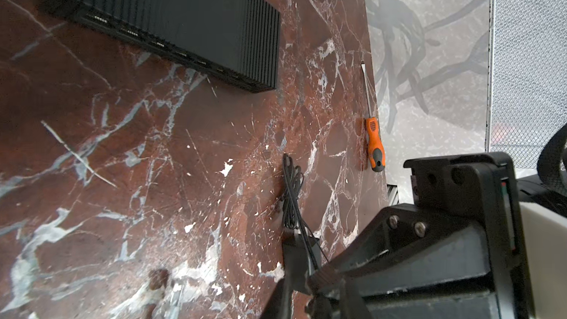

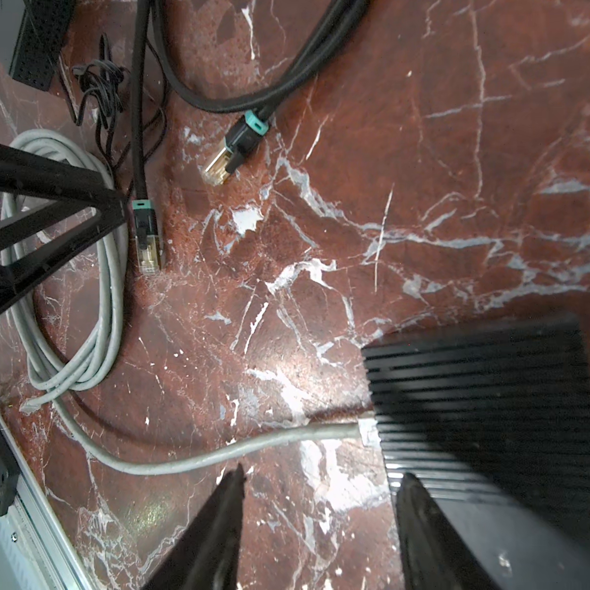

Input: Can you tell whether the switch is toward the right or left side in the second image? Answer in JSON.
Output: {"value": "right"}
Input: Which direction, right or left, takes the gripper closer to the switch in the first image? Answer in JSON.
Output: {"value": "left"}
